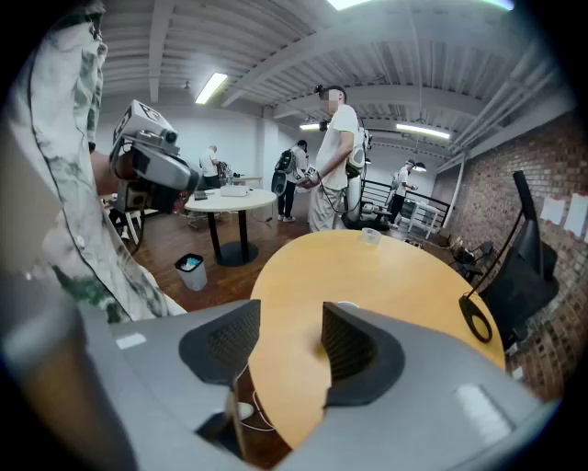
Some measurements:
Question: Would you say pixel (248, 269) or the table near (396, 277) is farther from the camera?
A) pixel (248, 269)
B) the table near (396, 277)
Answer: A

Question: Any idea how far pixel (248, 269) is from the table near (396, 277)?
A) 0.3 meters
B) 0.6 meters
C) 1.3 meters
Answer: C

Question: What depth would a depth sensor at the camera report for pixel (270, 122)?
A) 3.3 meters
B) 1.7 meters
Answer: A

Question: Need depth of pixel (258, 148) from the camera.
A) 3.5 meters
B) 0.9 meters
C) 1.8 meters
Answer: A

Question: Looking at this photo, what's the depth of pixel (167, 279)?
A) 1.1 meters
B) 0.6 meters
C) 0.4 meters
Answer: A

